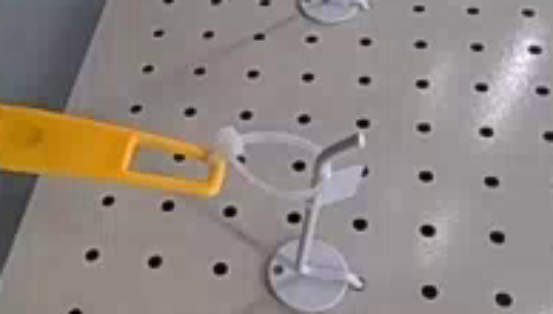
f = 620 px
<question>What's the range from the camera to the spot at x=7, y=78?</question>
<answer>The camera depth at the spot at x=7, y=78 is 14.9 inches.</answer>
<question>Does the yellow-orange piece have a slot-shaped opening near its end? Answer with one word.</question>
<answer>Yes</answer>
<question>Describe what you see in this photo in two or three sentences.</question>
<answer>A pale grey board full of small round holes fills most of the view, with a metal hook on a round base mounted near the bottom centre. A whitish loop, like a zip tie, hangs around the hook and meets the end of a yellow-orange piece that comes in from the left. Part of another round base shows at the top edge.</answer>
<question>Could you check if the pegboard hook at pixel x=312, y=275 is closer to the camera than 4 inches? (yes/no)</question>
<answer>no</answer>
<question>From this vantage point, how far off is the spot at x=505, y=144?</question>
<answer>The distance from the camera to the spot at x=505, y=144 is 12.0 inches.</answer>
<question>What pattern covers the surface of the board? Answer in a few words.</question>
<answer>Rows of small dark holes</answer>
